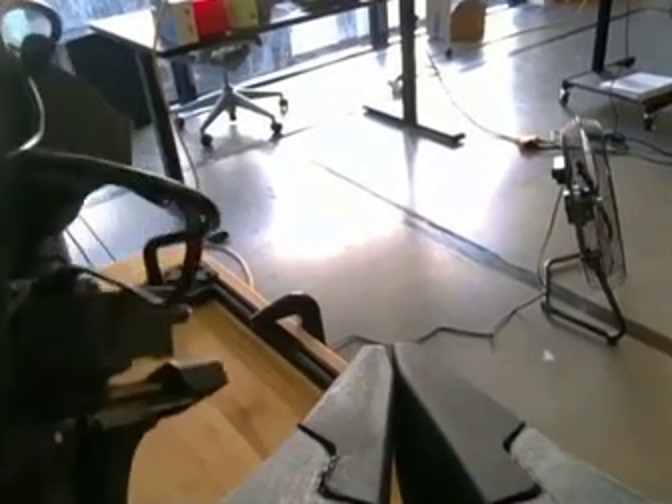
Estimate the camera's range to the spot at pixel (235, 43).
The camera is separated from the spot at pixel (235, 43) by 2.343 metres.

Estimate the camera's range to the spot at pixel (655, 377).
The camera is separated from the spot at pixel (655, 377) by 1.796 metres.

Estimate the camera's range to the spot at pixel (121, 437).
The camera is separated from the spot at pixel (121, 437) by 0.299 metres.

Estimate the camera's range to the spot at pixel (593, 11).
The camera is separated from the spot at pixel (593, 11) by 5.090 metres.

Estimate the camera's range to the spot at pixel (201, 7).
The camera is separated from the spot at pixel (201, 7) by 2.265 metres.

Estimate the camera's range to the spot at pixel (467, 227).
The camera is separated from the spot at pixel (467, 227) by 2.585 metres.

